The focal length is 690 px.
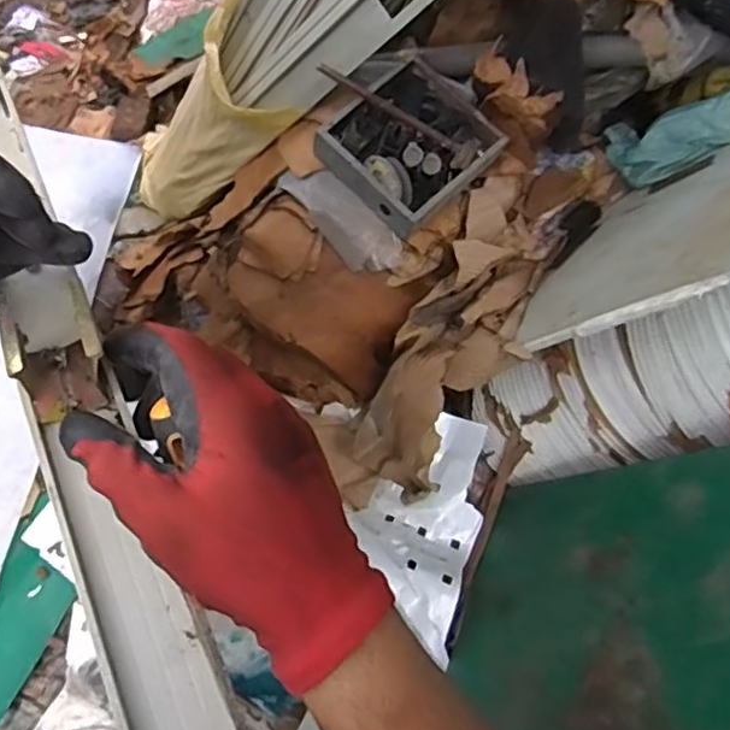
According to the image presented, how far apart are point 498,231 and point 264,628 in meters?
1.125

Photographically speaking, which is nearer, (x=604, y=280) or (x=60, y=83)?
(x=604, y=280)

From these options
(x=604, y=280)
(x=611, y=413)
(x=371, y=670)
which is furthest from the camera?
(x=611, y=413)

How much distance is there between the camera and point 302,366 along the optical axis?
4.859 ft

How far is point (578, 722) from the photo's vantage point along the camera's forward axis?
1100 mm

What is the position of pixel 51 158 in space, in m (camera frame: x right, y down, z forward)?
(-0.806, -0.532, 1.658)

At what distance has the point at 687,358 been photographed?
122.2 cm

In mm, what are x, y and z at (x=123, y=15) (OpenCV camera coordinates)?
(-781, -1132, 2087)

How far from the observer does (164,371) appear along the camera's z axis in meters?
0.294

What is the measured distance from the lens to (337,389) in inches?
57.97

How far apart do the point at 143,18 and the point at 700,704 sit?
2.179 metres

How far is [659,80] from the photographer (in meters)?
1.300

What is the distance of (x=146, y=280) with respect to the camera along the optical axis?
1594 mm

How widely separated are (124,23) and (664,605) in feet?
6.910

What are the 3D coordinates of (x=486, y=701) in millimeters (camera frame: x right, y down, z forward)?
(196, 570, 1260)

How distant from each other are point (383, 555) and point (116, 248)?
98.6 cm

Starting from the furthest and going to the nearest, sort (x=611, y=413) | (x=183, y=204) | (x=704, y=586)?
(x=183, y=204)
(x=611, y=413)
(x=704, y=586)

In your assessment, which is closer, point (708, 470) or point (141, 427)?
point (141, 427)

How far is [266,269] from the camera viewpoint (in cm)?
130.6

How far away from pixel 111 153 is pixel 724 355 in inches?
57.58

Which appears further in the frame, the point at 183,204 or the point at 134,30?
the point at 134,30

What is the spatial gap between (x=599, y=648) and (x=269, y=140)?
1070mm

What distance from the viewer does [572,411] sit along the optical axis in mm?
1391
